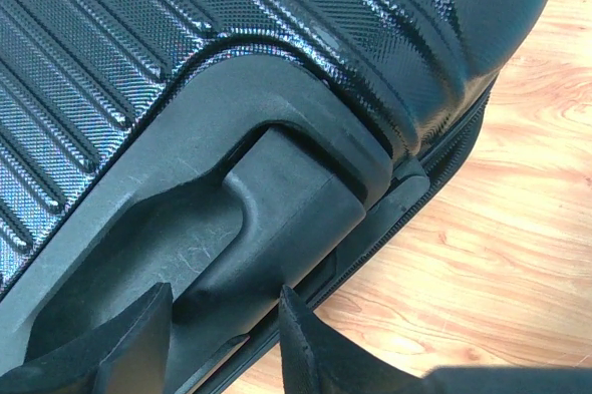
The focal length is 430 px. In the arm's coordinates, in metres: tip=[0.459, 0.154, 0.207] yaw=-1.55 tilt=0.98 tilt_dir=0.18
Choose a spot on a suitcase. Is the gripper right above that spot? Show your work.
Suitcase: at (86, 149)
Where the gripper would land: (223, 294)
Offset right in the picture ≈ -0.045 m
Offset up in the picture ≈ 0.050 m
Picture right, in the arm's axes = (cos(yaw), sin(yaw)) = (cos(-1.55), sin(-1.55)) = (0.021, -1.000)
Picture up, in the arm's axes = (-sin(yaw), cos(yaw)) = (1.000, 0.021)
Move = offset right · picture right + offset up · picture up = -0.045 · (0.021, -1.000) + 0.050 · (1.000, 0.021) = (0.049, 0.046) m
Goal = tip + move = (0.459, 0.154) + (0.049, 0.046) = (0.508, 0.200) m
Distance to move = √(0.049² + 0.046²) = 0.067 m
Lined up (within 0.02 m)? 0.067 ≥ 0.02, so no
